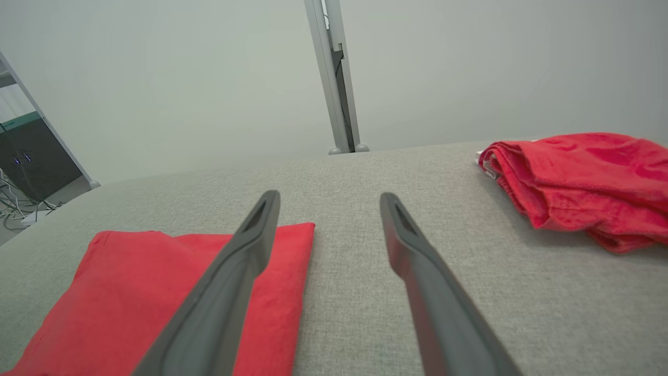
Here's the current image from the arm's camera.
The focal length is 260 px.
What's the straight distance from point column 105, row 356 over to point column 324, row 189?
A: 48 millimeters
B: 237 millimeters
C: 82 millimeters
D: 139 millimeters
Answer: B: 237 millimeters
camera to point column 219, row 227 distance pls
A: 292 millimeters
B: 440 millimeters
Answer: A: 292 millimeters
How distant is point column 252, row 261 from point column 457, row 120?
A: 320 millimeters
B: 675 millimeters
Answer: B: 675 millimeters
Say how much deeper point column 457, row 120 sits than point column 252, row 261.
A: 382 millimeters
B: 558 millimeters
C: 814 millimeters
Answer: B: 558 millimeters
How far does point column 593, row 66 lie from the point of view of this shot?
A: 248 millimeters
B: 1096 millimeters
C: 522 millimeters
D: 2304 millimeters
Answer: C: 522 millimeters
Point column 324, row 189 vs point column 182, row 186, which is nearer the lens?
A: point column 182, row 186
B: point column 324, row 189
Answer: B: point column 324, row 189
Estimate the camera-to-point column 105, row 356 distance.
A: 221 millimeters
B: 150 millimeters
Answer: B: 150 millimeters
